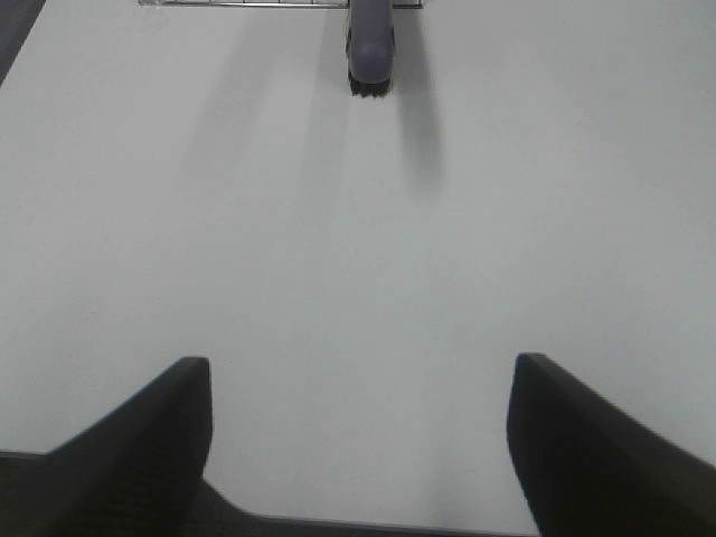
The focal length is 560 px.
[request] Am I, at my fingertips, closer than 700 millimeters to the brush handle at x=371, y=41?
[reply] yes
